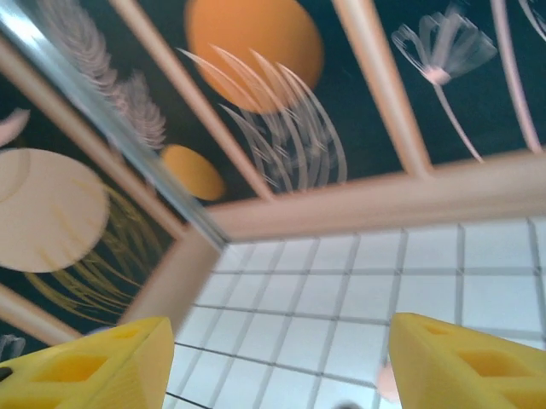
Query: Could you estimate how far the spot at pixel column 262, row 67 is from the camera, in m? A rough figure will do. Return JSON.
Result: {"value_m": 0.56}
Query: Estimate how far from the lens the spot at pixel column 62, row 270 is. [m] A rough figure will do. Return JSON.
Result: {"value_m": 0.70}
Query: From the camera, how far is the spot at pixel column 94, row 73, in m? A rough figure will do. Return JSON.
Result: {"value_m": 0.72}
Query: I'm wondering how far the spot at pixel column 171, row 30 is from the spot at pixel column 94, row 73. [m] A rough figure will do. Return JSON.
Result: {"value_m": 0.26}
